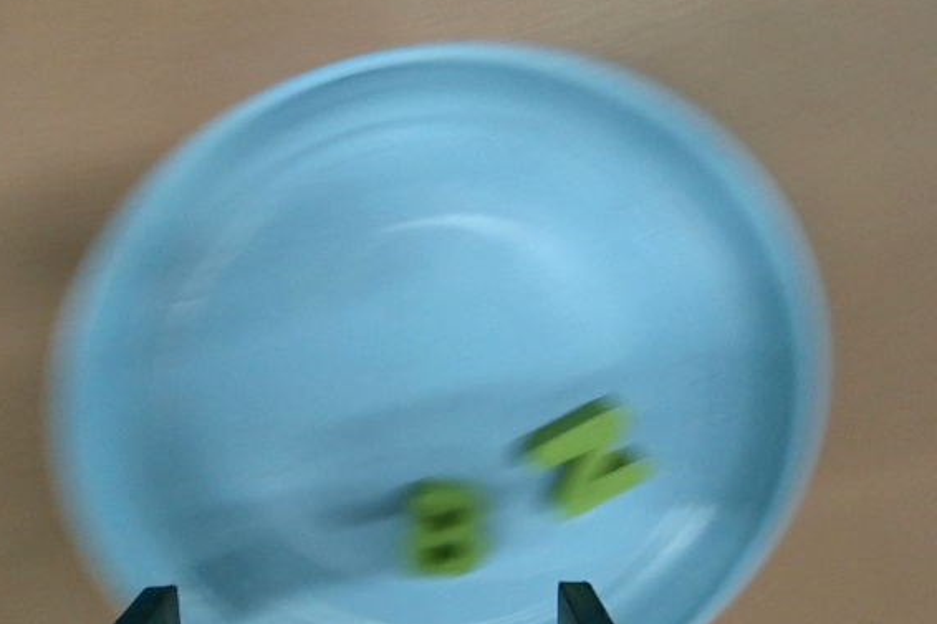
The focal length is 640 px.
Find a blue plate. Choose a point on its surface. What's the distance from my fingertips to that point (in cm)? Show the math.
Where the fingertips would meet: pixel (368, 595), depth ≈ 16.4 cm
Blue plate: pixel (427, 250), depth ≈ 17.0 cm
Ahead = object depth - fingertip depth = 17.0 - 16.4 = 0.6 cm
Right of the fingertips ≈ 1.5 cm
Down from the fingertips ≈ -8.9 cm
Total distance = √(ahead² + right² + down²) = √(0.6² + 1.5² + (-8.9)²) = 9.0 cm
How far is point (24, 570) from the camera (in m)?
0.20
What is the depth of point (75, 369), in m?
0.15
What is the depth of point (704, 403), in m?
0.19
